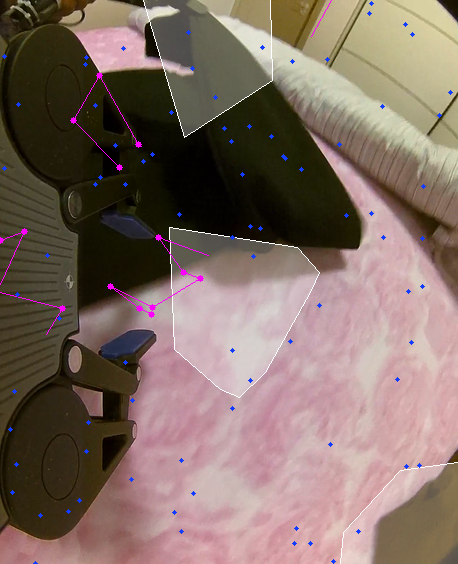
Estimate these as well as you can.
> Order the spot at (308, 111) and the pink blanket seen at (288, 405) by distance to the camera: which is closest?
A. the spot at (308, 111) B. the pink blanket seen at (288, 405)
B
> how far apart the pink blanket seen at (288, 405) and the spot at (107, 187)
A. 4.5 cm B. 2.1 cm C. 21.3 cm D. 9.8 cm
C
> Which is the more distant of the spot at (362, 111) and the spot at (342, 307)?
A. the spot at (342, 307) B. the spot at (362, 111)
B
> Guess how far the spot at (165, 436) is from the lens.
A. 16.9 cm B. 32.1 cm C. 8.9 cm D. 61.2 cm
A
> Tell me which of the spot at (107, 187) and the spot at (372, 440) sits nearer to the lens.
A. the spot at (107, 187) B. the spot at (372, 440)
A
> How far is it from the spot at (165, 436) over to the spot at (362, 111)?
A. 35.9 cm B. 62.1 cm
B
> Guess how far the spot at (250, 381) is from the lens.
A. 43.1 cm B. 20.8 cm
B
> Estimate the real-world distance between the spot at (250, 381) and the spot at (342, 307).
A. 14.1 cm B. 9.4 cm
A
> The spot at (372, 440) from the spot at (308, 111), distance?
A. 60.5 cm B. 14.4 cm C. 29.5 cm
A
